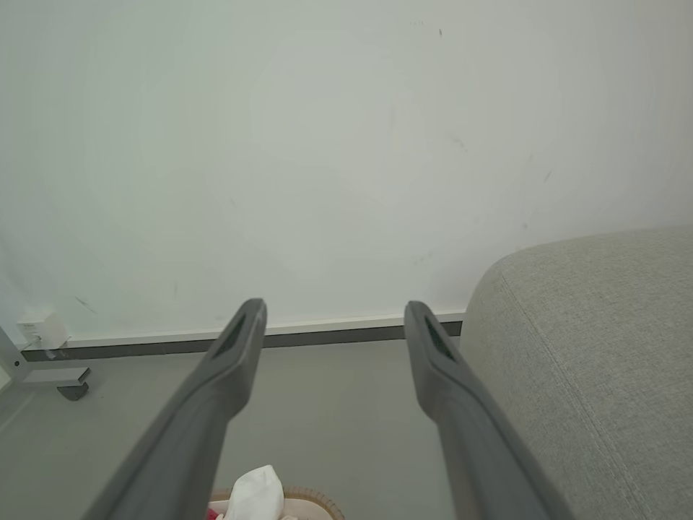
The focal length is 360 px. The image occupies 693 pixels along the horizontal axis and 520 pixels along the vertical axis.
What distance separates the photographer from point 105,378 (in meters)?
0.862

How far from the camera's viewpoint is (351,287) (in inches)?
30.71

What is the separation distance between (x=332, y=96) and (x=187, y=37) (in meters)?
0.254

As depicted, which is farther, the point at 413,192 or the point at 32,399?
the point at 32,399

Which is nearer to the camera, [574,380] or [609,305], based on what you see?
[574,380]

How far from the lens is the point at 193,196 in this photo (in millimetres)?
710

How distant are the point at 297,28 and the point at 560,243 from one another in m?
0.503

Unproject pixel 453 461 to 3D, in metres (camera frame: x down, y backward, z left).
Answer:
(0.040, -0.067, -0.021)

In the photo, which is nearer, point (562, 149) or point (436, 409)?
point (436, 409)

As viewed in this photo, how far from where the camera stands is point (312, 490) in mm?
396

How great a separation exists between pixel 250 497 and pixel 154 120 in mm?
642

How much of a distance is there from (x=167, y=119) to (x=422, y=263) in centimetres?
55.8

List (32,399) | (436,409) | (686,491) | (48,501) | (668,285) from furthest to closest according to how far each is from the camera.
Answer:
1. (32,399)
2. (48,501)
3. (668,285)
4. (686,491)
5. (436,409)

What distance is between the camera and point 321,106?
2.034 feet

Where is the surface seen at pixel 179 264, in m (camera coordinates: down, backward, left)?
(0.010, -0.787, 0.378)

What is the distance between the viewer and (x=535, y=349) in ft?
1.058

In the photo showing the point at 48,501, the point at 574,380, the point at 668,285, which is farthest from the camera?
the point at 48,501

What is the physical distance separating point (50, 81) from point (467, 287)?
89.3 centimetres

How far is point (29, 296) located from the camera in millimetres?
866

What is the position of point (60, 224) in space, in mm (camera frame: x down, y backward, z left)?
(-81, -762, 638)

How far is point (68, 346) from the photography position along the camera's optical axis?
2.964ft

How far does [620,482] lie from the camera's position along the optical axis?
205 millimetres

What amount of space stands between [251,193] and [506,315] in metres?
0.517
